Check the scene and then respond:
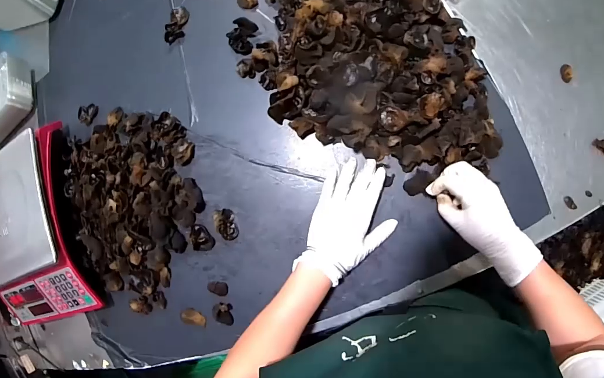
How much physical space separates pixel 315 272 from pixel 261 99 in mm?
245

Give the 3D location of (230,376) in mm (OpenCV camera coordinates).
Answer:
(-86, 211, 359)

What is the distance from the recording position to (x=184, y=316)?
497 mm

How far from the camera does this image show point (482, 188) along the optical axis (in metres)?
0.376

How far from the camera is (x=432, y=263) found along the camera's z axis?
45.5 cm

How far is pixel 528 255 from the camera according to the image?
0.339 m

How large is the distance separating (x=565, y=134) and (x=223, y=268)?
21.26 inches

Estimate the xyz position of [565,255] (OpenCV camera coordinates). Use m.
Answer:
(0.700, 0.211, 0.768)

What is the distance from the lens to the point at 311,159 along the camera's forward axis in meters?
0.483

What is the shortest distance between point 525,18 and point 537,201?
290 millimetres

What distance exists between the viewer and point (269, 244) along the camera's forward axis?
490 millimetres

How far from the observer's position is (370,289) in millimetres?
469

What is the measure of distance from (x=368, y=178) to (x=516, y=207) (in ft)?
0.705

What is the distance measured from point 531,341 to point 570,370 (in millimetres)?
72

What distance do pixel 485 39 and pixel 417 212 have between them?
278mm

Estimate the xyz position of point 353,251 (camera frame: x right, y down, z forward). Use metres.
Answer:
(0.063, 0.078, 0.440)

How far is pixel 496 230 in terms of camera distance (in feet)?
1.158

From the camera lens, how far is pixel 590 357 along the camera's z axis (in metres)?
0.231
